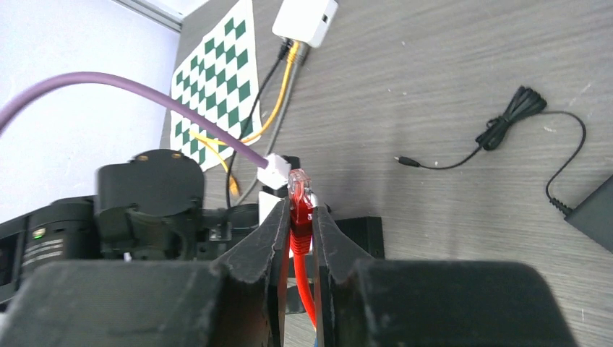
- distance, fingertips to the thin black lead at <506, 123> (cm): 22.7
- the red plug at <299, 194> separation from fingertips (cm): 1.5
